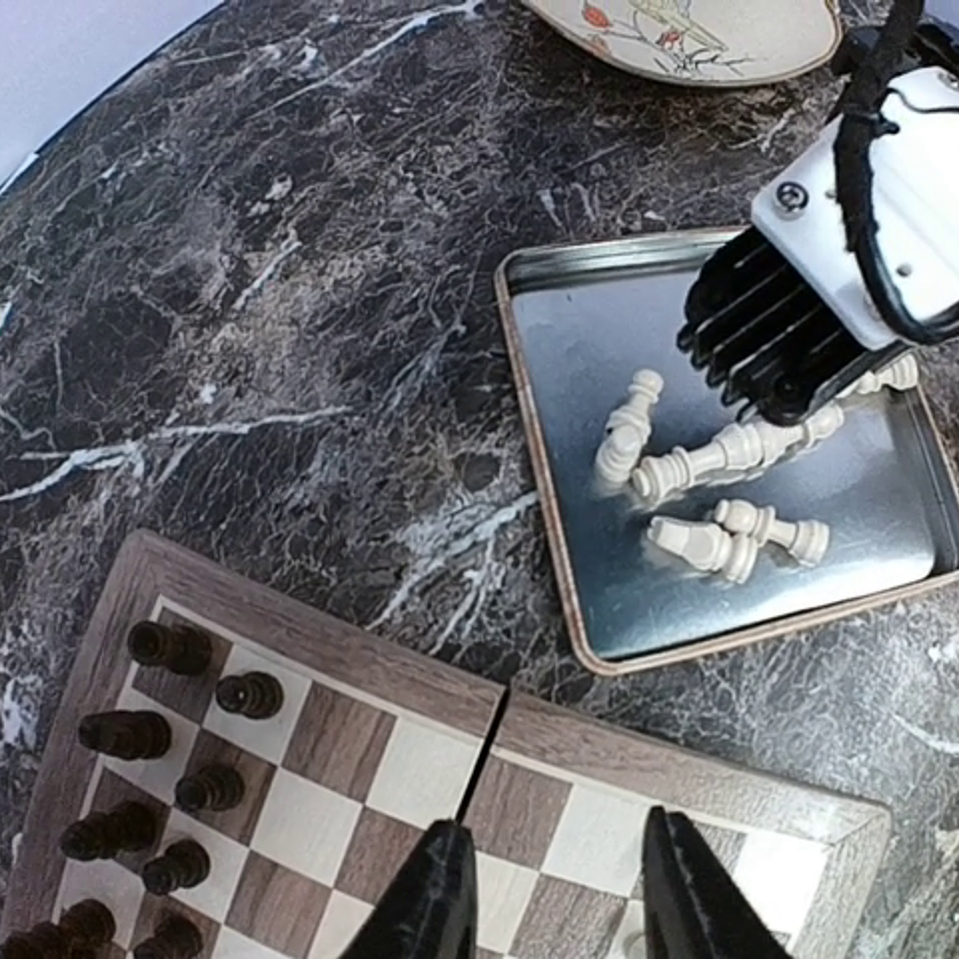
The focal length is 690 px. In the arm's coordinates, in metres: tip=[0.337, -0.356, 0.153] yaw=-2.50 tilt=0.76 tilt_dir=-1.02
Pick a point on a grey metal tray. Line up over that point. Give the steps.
Grey metal tray: pixel (590, 314)
Where the gripper would land: (527, 779)
Offset right in the image ≈ 0.028 m
Offset up in the image ≈ 0.176 m
Image right, in the arm's axes = (cos(yaw), sin(yaw)) = (cos(-2.50), sin(-2.50)) = (-0.801, -0.598)
Image up, in the arm's axes = (-sin(yaw), cos(yaw)) = (0.598, -0.801)
Move = offset right * image right + offset up * image up = 0.028 * (-0.801, -0.598) + 0.176 * (0.598, -0.801) = (0.083, -0.158) m
Target = tip + move = (0.337, -0.356) + (0.083, -0.158) = (0.420, -0.514) m
Length of the move = sqrt(0.083^2 + (-0.158)^2) = 0.178 m
Already lined up (within 0.02 m)? 0.178 >= 0.02, so no
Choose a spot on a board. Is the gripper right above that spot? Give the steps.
Board: pixel (386, 740)
Where the gripper would land: (527, 779)
Offset right in the image ≈ -0.044 m
Offset up in the image ≈ 0.012 m
Image right, in the arm's axes = (cos(yaw), sin(yaw)) = (cos(-2.50), sin(-2.50)) = (-0.801, -0.598)
Image up, in the arm's axes = (-sin(yaw), cos(yaw)) = (0.598, -0.801)
Move = offset right * image right + offset up * image up = -0.044 * (-0.801, -0.598) + 0.012 * (0.598, -0.801) = (0.042, 0.017) m
Target = tip + move = (0.337, -0.356) + (0.042, 0.017) = (0.379, -0.339) m
Length of the move = sqrt(0.042^2 + 0.017^2) = 0.045 m
Lined up (within 0.02 m)? 0.045 >= 0.02, so no
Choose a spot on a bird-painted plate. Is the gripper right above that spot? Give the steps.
Bird-painted plate: pixel (674, 40)
Where the gripper would land: (527, 779)
Offset right in the image ≈ 0.085 m
Offset up in the image ≈ 0.362 m
Image right, in the arm's axes = (cos(yaw), sin(yaw)) = (cos(-2.50), sin(-2.50)) = (-0.801, -0.598)
Image up, in the arm's axes = (-sin(yaw), cos(yaw)) = (0.598, -0.801)
Move = offset right * image right + offset up * image up = 0.085 * (-0.801, -0.598) + 0.362 * (0.598, -0.801) = (0.148, -0.341) m
Target = tip + move = (0.337, -0.356) + (0.148, -0.341) = (0.485, -0.697) m
Length of the move = sqrt(0.148^2 + (-0.341)^2) = 0.372 m
Lined up (within 0.02 m)? 0.372 >= 0.02, so no
